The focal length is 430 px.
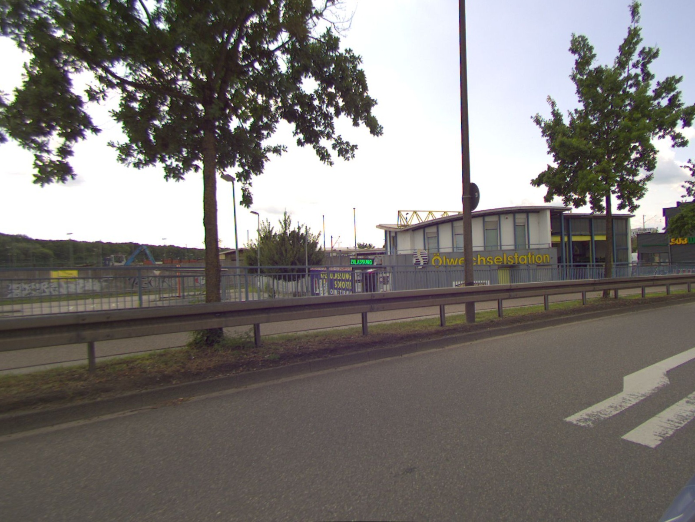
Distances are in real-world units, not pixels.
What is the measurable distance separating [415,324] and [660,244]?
5277 cm

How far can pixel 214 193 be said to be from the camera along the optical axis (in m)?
6.15

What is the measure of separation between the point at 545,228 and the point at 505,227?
10.7 feet

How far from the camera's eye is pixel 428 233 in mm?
33742

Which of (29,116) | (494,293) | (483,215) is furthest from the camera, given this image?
(483,215)

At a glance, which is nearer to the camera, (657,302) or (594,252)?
(657,302)

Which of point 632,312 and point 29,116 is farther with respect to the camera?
point 632,312

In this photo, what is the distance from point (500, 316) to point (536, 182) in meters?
7.31

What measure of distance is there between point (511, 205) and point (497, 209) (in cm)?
121

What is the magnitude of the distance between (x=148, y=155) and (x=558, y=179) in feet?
39.5

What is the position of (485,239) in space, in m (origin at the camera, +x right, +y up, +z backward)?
(10.32, 1.53, -31.76)

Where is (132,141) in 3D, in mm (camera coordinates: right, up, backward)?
(-2959, 1590, -6069)

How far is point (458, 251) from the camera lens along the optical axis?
3118cm

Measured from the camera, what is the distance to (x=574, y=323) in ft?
30.9

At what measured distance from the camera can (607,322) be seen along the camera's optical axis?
9.44 meters

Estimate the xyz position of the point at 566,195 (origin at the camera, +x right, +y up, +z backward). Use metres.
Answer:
(7.24, 2.08, -13.95)

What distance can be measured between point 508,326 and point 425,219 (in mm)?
28231

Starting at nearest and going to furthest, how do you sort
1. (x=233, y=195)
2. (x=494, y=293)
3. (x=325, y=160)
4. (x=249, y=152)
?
(x=249, y=152) → (x=325, y=160) → (x=494, y=293) → (x=233, y=195)

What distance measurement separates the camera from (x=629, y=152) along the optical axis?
13119 mm

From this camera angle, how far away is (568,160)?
13668 mm

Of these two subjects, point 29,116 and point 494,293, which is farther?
point 494,293

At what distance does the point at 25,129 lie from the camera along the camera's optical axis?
4.70 metres

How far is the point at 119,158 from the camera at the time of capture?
685 cm
